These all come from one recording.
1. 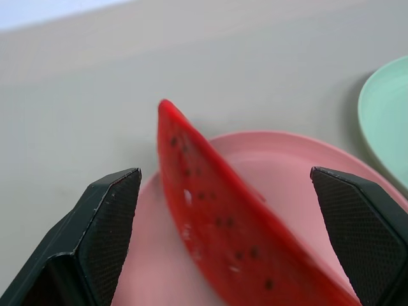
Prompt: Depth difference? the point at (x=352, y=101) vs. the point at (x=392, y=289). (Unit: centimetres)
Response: Around 17.8 centimetres

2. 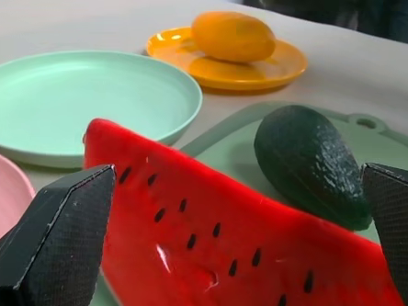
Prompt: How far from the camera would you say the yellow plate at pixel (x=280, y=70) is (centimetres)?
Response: Around 42.1 centimetres

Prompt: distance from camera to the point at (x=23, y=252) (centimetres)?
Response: Around 6.1 centimetres

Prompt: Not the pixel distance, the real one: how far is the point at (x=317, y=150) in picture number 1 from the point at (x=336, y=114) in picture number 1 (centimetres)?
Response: Around 5.8 centimetres

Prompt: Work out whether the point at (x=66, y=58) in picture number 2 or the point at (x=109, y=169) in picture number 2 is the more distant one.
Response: The point at (x=66, y=58) in picture number 2

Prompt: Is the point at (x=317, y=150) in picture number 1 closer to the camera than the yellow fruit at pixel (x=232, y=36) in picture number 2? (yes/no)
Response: Yes

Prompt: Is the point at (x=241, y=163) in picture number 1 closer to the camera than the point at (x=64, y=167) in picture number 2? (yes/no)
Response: Yes

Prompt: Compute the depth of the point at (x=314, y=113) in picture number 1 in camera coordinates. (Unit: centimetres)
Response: Around 23.8 centimetres

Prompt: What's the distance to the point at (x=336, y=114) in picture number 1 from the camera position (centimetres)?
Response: Around 23.2 centimetres

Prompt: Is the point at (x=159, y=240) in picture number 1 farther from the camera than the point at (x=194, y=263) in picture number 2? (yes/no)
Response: Yes

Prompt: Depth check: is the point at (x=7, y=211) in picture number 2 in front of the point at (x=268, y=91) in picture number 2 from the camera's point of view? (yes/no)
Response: Yes

